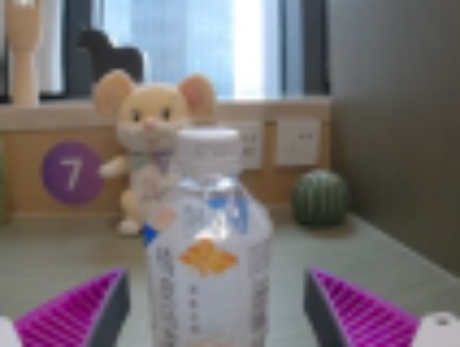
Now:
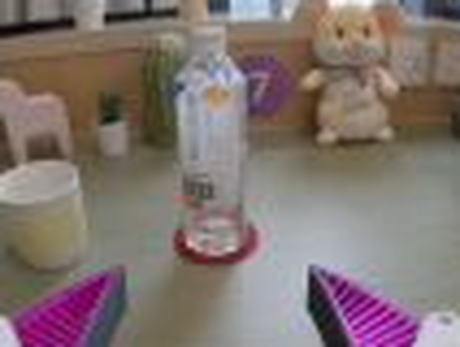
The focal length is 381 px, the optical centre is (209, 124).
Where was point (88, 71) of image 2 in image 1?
out of view
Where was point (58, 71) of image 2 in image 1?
out of view
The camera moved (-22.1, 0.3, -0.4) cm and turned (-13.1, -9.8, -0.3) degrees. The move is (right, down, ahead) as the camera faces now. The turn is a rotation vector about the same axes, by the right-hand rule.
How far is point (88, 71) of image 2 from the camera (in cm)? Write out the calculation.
In image 1: out of view, so can't triangulate
Depth by eye ≈ 67.4 cm
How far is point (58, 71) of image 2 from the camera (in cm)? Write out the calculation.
In image 1: out of view, so can't triangulate
Depth by eye ≈ 67.3 cm
